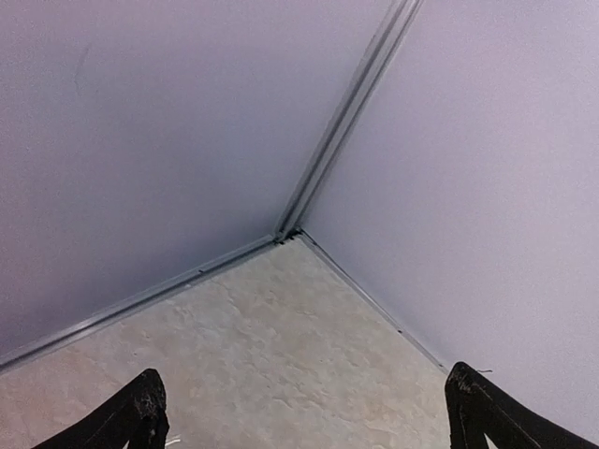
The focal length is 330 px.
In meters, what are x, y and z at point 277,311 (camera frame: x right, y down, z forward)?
(-0.034, 0.128, 0.477)

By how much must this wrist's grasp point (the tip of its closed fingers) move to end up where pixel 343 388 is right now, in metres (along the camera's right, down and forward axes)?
(0.057, 0.175, 0.322)

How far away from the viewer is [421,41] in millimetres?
416

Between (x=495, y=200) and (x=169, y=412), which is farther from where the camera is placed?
(x=495, y=200)

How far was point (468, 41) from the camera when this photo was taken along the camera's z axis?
1.234 feet

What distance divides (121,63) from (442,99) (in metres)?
0.411

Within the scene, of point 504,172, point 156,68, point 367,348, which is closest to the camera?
point 156,68

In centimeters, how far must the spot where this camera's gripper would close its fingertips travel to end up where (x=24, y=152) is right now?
26.0

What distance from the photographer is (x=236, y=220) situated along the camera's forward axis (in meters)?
0.508

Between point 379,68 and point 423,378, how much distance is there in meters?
0.500

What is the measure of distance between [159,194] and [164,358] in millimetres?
193

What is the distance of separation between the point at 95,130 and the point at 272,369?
34.2 cm

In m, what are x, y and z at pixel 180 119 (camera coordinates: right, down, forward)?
(-0.118, -0.104, 0.300)

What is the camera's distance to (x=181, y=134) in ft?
1.030

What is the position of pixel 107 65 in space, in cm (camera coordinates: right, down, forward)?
(-14.9, -12.2, 20.4)

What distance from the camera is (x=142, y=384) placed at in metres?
0.082

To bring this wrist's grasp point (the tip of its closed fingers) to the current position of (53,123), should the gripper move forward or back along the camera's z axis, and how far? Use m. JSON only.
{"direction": "forward", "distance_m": 0.104}

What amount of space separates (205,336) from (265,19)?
14.76 inches

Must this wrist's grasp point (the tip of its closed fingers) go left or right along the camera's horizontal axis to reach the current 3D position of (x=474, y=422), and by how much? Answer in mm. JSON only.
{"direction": "right", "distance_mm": 50}

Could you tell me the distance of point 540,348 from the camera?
1.352 ft

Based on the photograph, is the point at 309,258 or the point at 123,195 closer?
the point at 123,195

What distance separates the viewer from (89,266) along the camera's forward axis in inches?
12.70

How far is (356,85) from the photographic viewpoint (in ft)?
1.552

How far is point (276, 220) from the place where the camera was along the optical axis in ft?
2.033

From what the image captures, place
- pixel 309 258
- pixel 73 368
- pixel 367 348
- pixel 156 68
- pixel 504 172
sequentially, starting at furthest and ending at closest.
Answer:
pixel 309 258, pixel 367 348, pixel 504 172, pixel 73 368, pixel 156 68

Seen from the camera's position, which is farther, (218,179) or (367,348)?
(367,348)

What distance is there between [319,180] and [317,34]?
0.272 metres
